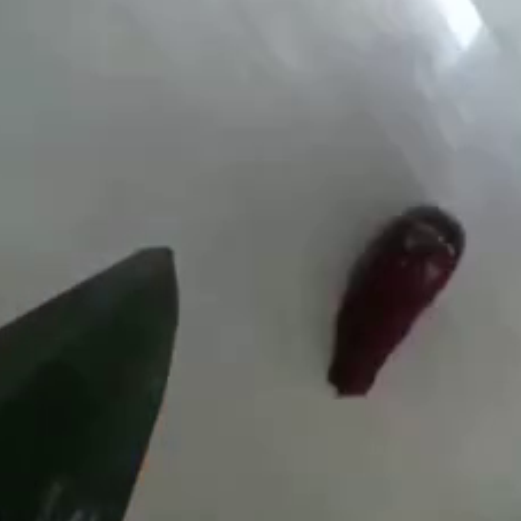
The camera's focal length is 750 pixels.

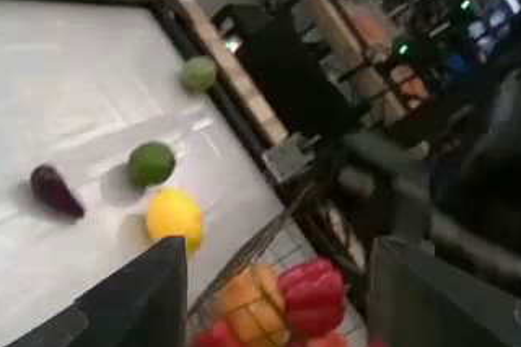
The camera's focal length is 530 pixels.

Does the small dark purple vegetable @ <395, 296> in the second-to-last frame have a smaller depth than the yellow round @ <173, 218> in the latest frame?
yes
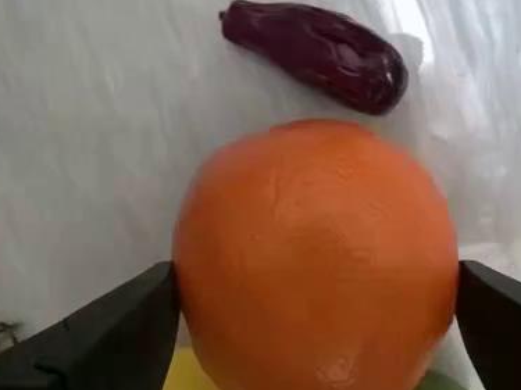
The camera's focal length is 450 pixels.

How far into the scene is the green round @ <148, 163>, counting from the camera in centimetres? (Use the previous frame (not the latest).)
52.8
